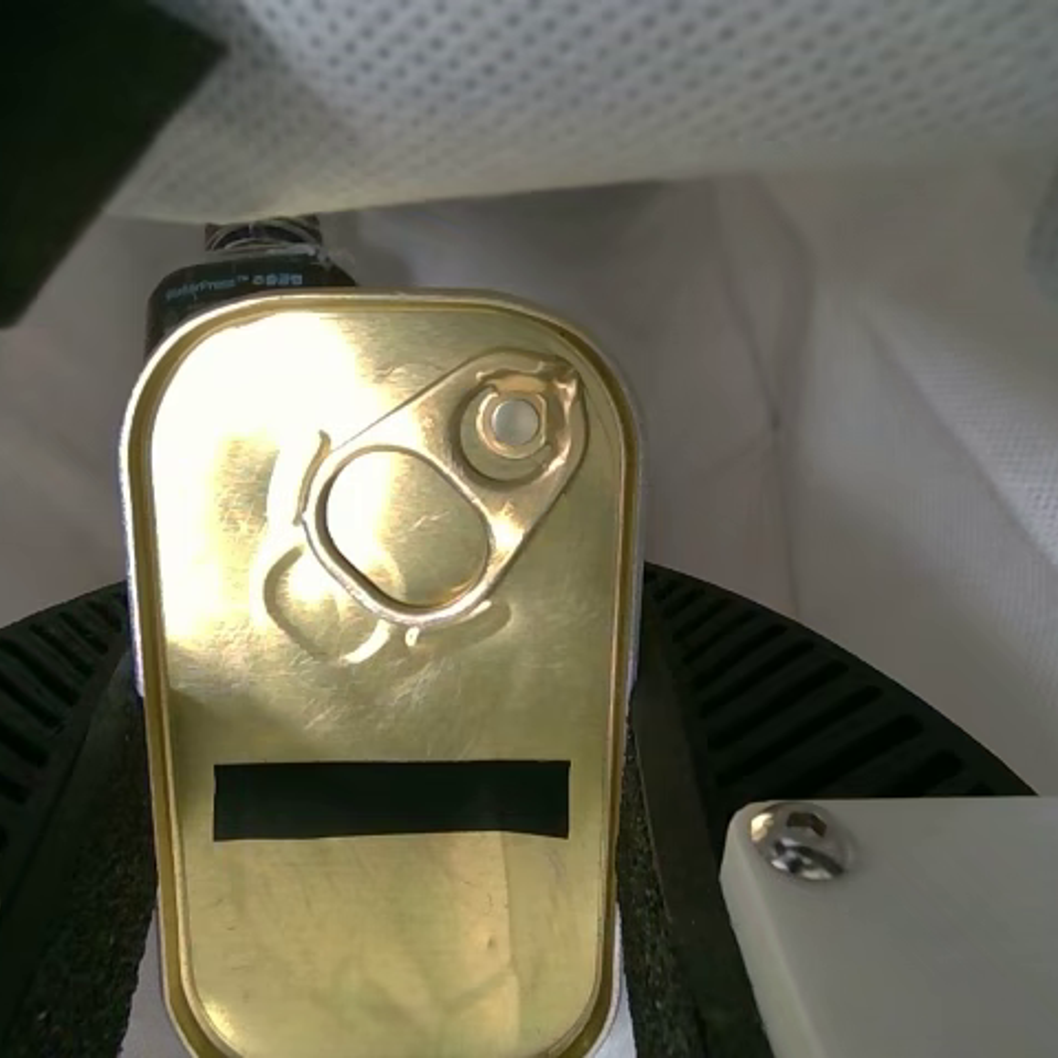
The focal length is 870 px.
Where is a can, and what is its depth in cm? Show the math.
Pixel: (380, 486)
Opposite edges: (139, 674), (629, 674)
Size in the image = 629 - 139 = 490 px
True size ≈ 5.2 cm
Depth = focal length * true size / size in the image = 870 * 5.2 / 490 = 9.2 cm
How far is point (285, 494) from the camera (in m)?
0.090
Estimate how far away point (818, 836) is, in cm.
6.3
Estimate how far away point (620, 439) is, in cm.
9.0
